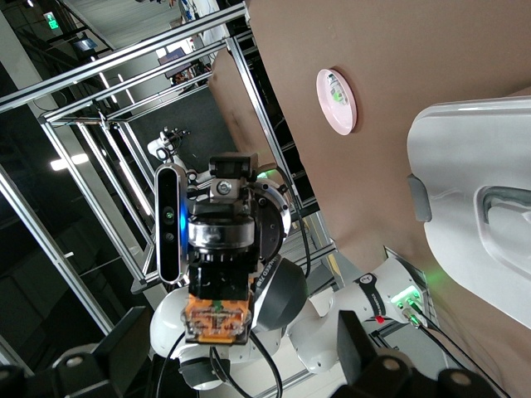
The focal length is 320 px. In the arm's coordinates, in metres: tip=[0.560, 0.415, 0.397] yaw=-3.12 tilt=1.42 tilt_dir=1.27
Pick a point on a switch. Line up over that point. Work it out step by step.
Switch: at (217, 318)
Going straight down, the gripper lands: right of the image
Gap right in the image ≈ -0.001 m
Gap up in the image ≈ -0.117 m
Image right, in the arm's axes = (cos(yaw), sin(yaw)) = (cos(-3.12), sin(-3.12)) = (-1.000, -0.022)
Image up, in the arm's axes = (-sin(yaw), cos(yaw)) = (0.022, -1.000)
Move = gap right · image right + gap up · image up = -0.001 · (-1.000, -0.022) + (-0.117) · (0.022, -1.000) = (-0.002, 0.117) m
Goal = tip + move = (0.560, 0.415) + (-0.002, 0.117) = (0.558, 0.532) m
Distance to move = √((-0.002)² + 0.117²) = 0.117 m
Lined up before the move (within 0.02 m)? 0.117 ≥ 0.02, so no
